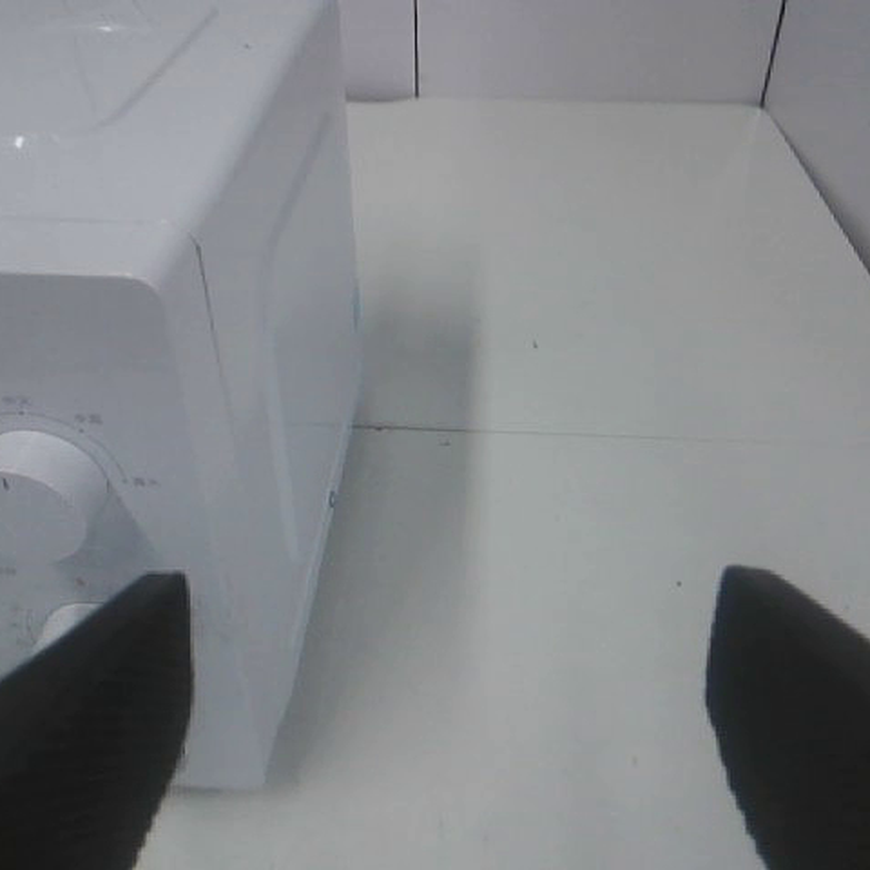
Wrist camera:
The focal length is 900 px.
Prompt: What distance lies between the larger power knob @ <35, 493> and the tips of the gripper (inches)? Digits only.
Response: 6.9

